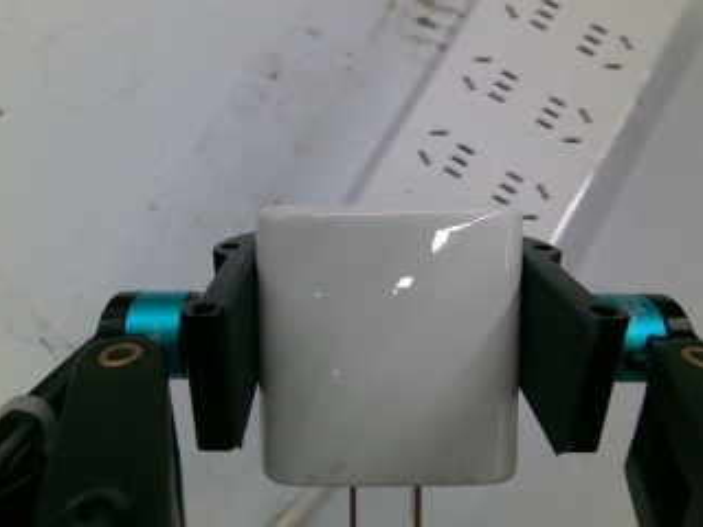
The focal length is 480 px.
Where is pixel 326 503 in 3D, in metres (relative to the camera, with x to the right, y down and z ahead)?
(-0.012, 0.115, 0.227)

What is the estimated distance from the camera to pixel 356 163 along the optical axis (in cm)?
24.7

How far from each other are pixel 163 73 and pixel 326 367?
0.770 feet

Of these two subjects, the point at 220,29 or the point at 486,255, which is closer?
the point at 486,255

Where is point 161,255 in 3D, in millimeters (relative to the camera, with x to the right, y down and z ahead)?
(-97, -4, 241)

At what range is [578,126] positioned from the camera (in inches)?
8.71

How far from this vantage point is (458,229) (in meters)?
0.074

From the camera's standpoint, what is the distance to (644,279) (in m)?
0.242

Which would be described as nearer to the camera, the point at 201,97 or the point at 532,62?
the point at 532,62

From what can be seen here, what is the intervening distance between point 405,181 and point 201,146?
0.363ft

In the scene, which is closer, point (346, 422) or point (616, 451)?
point (346, 422)

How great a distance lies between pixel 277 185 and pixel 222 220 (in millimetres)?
33

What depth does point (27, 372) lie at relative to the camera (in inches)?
9.16

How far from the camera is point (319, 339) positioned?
7.4 centimetres

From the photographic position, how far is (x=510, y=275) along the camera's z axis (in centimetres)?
7.5

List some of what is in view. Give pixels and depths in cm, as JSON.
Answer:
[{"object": "glossy white plug adapter", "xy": [383, 339], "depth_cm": 7.4}]

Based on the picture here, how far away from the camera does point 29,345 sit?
23.4 centimetres

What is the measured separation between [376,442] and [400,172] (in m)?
0.158
